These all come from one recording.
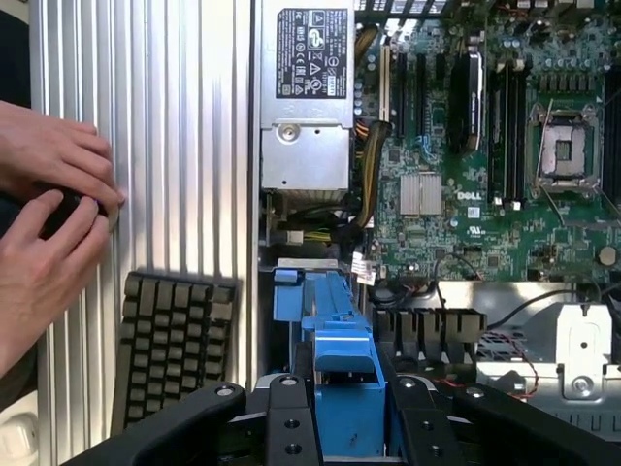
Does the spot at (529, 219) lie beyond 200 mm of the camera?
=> yes
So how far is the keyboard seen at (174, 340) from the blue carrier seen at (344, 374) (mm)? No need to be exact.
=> Estimated: 347 mm.
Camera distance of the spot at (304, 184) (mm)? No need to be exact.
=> The spot at (304, 184) sits about 274 mm away.
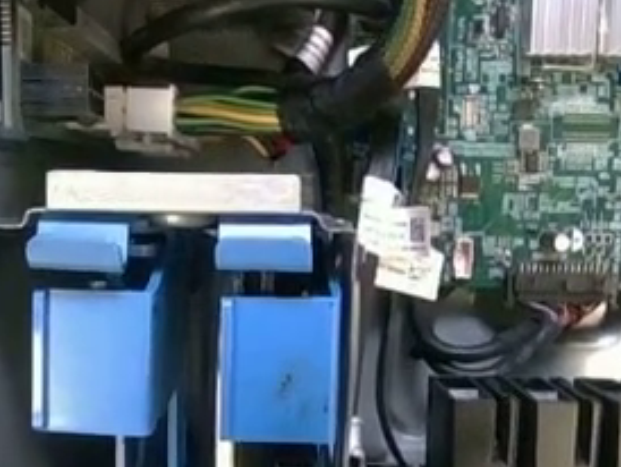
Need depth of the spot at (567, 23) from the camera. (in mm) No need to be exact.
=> Approximately 286 mm.
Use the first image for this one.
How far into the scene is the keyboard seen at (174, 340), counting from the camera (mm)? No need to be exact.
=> That's 417 mm.
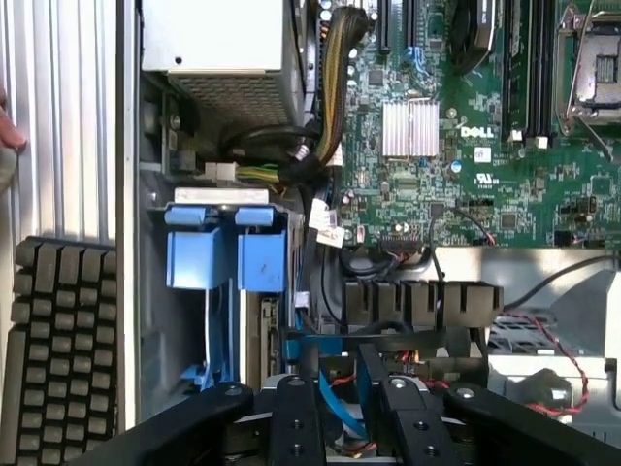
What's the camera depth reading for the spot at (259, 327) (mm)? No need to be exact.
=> The depth is 185 mm.
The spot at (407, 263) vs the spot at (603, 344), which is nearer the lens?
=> The spot at (603, 344), by the look of it.
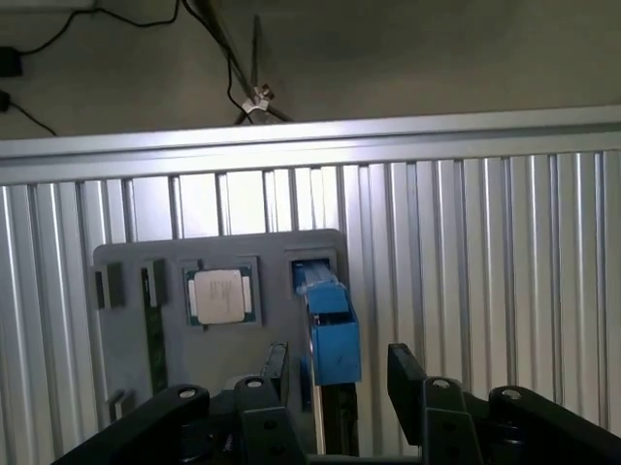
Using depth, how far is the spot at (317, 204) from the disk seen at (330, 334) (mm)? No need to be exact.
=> 172 mm
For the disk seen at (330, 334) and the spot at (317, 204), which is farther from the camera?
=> That would be the spot at (317, 204).
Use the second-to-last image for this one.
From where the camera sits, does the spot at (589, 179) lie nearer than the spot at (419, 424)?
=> no
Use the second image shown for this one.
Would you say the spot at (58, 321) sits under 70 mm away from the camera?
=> no
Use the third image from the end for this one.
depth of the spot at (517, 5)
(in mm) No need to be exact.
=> The camera is 294 mm from the spot at (517, 5).
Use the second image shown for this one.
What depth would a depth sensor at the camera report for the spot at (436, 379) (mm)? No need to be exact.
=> I'd say 251 mm.
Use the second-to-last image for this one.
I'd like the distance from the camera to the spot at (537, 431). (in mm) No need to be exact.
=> Approximately 82 mm.
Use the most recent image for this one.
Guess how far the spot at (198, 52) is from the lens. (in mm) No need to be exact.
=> Around 1127 mm.
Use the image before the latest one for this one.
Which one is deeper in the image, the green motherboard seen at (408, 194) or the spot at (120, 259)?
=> The green motherboard seen at (408, 194) sits farther back.
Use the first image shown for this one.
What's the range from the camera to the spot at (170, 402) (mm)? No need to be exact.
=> Close to 417 mm.
